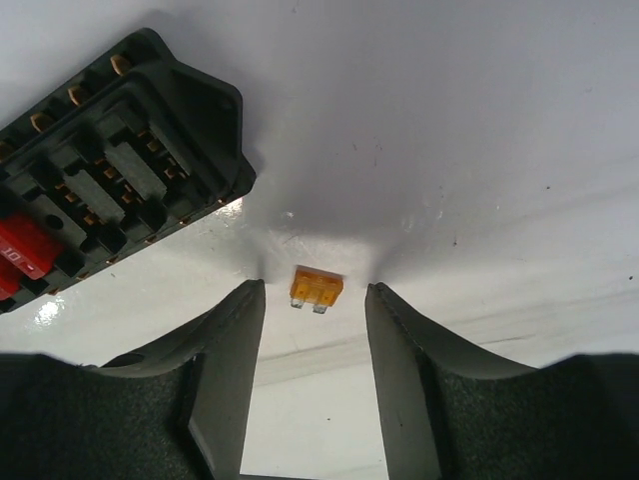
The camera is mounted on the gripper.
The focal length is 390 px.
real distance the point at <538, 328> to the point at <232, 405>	13.8 cm
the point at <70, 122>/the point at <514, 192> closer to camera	The point at <70, 122>
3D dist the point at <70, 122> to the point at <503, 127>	11.9 cm
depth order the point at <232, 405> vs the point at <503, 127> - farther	The point at <503, 127>
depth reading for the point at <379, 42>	10.6 cm
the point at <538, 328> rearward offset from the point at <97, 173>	6.9 cm
